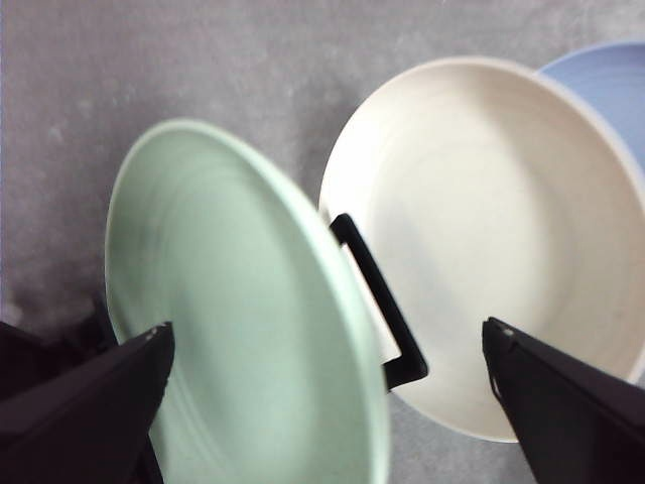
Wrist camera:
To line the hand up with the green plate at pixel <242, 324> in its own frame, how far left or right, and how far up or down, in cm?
Left by 3.9 cm, down by 3.1 cm.
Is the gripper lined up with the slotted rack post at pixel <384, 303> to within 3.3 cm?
No.
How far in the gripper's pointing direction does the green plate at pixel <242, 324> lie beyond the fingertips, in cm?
6.7 cm.
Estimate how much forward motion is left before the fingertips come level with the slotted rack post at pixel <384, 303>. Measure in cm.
13.5 cm.
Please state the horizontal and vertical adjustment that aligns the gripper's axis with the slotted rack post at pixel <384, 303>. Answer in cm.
Right by 3.1 cm, down by 5.7 cm.
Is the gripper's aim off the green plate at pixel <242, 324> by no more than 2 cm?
No.
